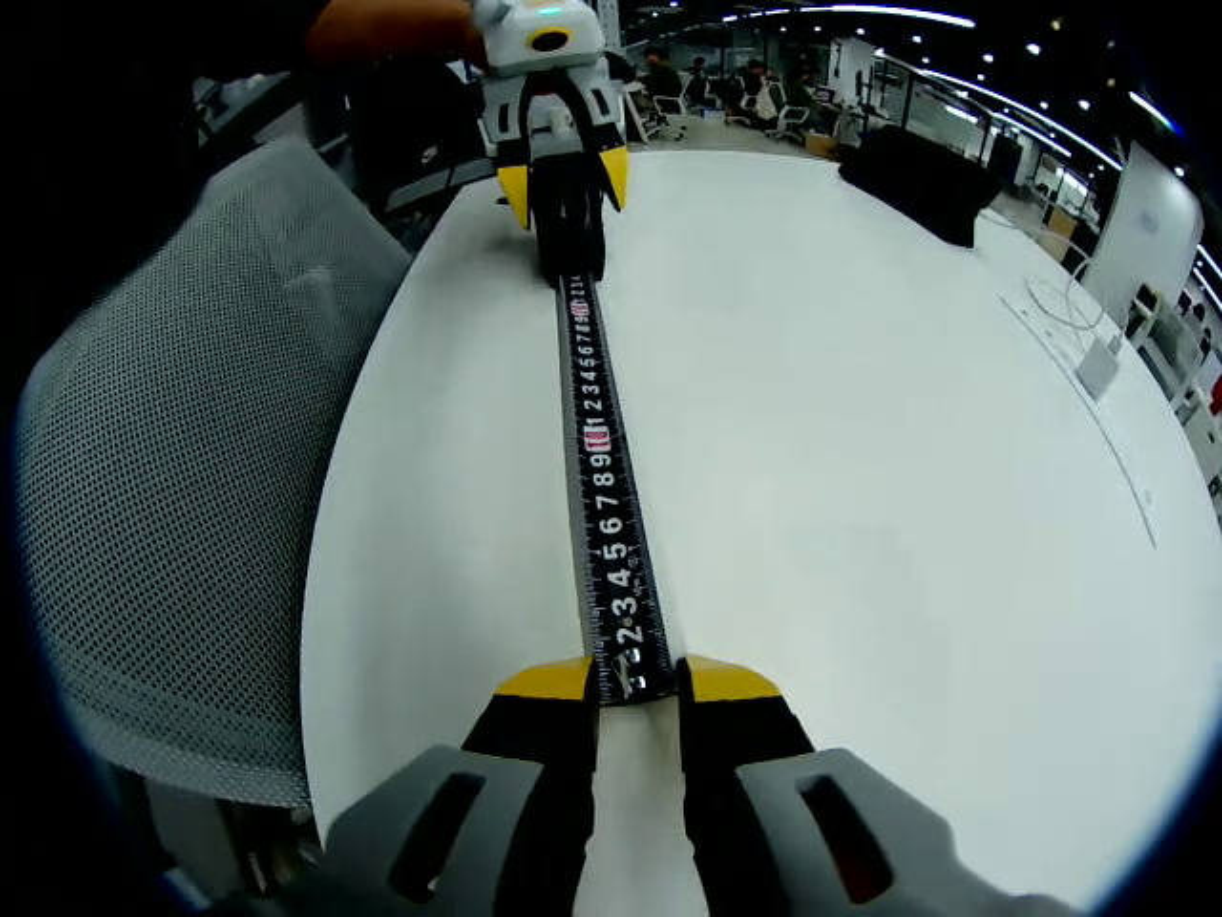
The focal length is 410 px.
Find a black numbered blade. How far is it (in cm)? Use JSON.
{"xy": [625, 631], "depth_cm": 12.0}
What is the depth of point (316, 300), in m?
0.214
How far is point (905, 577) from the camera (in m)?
0.135
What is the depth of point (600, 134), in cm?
21.0
